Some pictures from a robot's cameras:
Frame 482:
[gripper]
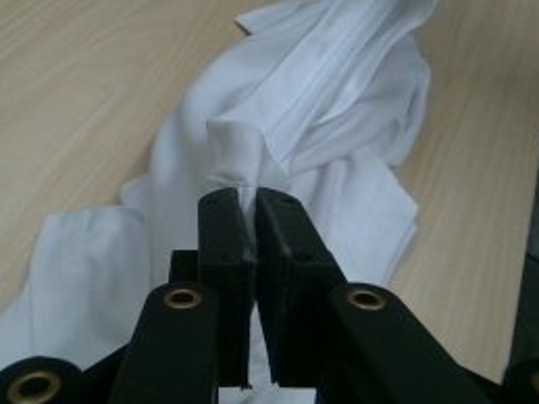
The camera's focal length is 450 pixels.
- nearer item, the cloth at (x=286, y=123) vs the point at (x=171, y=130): cloth at (x=286, y=123)
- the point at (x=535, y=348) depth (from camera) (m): 0.361
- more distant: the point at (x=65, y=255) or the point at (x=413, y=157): point at (x=413, y=157)
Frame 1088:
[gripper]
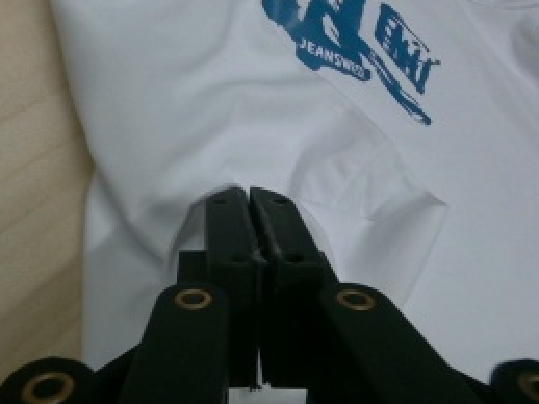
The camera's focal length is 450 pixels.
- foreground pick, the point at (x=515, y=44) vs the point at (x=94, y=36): point at (x=94, y=36)
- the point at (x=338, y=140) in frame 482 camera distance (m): 0.228
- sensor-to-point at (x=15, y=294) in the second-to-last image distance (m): 0.171
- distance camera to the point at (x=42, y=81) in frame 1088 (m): 0.121
